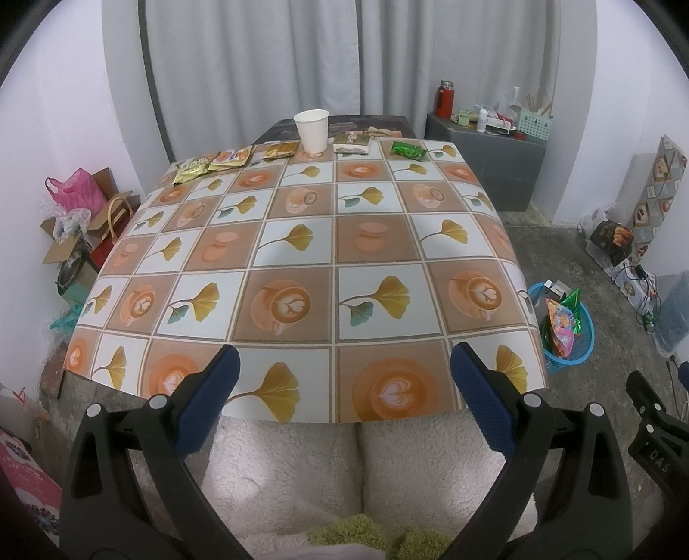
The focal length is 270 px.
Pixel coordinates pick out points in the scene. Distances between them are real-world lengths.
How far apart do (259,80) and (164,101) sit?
1.622 ft

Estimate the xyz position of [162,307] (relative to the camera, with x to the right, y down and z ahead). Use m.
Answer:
(-0.214, 0.038, 0.253)

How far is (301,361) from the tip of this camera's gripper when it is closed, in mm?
97

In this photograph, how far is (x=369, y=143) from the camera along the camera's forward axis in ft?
1.669

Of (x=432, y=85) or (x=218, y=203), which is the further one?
(x=432, y=85)

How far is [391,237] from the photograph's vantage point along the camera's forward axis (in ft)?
1.039

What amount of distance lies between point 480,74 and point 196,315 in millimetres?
1487

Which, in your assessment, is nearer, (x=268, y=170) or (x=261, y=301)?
(x=261, y=301)

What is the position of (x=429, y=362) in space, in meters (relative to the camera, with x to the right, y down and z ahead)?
(0.070, 0.073, 0.205)

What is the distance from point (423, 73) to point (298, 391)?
49.35 inches

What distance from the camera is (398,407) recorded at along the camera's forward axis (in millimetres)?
182

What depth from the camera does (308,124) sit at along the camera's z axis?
455 millimetres

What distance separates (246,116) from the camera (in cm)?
99.9

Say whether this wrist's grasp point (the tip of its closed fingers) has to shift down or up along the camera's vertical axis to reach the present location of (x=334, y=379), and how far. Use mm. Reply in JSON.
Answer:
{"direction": "down", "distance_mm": 48}

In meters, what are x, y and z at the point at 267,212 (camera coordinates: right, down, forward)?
(-0.116, -0.092, 0.370)

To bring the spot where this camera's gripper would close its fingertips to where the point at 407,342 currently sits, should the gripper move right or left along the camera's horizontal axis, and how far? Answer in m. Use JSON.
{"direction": "right", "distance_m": 0.054}

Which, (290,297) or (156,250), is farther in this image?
(156,250)

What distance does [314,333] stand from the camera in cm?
23.1

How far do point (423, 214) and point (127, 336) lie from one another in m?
0.414

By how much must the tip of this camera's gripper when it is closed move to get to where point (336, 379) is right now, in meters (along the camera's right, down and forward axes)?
(-0.007, 0.049, 0.069)

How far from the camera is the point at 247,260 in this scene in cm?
30.0

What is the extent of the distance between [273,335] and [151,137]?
1.309 metres

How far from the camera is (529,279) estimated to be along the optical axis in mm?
855

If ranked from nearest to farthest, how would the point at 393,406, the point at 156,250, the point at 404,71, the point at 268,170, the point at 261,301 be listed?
1. the point at 393,406
2. the point at 261,301
3. the point at 156,250
4. the point at 268,170
5. the point at 404,71

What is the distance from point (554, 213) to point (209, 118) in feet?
5.858

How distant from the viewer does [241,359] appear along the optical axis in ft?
0.698

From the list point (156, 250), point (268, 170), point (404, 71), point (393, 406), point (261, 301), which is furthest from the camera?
point (404, 71)
